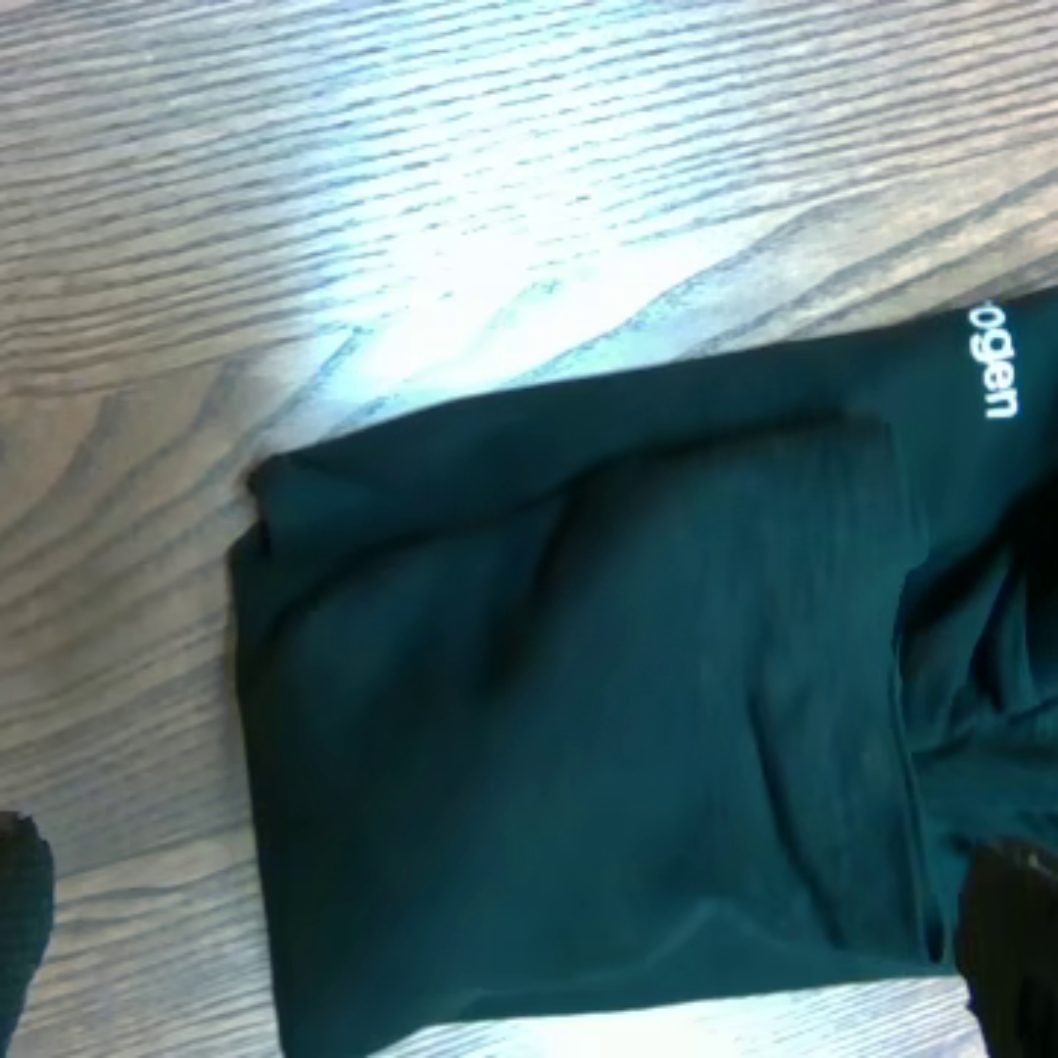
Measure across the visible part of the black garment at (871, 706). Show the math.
Actual size ≈ 16.4 cm
Endpoints: (827, 340), (903, 973)
Apparent size = sqrt((903 - 827)^2 + (973 - 340)^2) = 638 px
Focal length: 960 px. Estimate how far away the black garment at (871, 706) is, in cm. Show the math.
Distance from the camera = focal length * actual size / apparent size = 960 * 16.4 / 638 = 24.7 cm
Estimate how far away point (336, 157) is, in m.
0.24
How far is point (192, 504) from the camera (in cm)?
24.8
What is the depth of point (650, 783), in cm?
23.5
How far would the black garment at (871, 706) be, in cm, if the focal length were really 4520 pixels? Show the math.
Distance from the camera = focal length * actual size / apparent size = 4520 * 16.4 / 638 = 116.2 cm
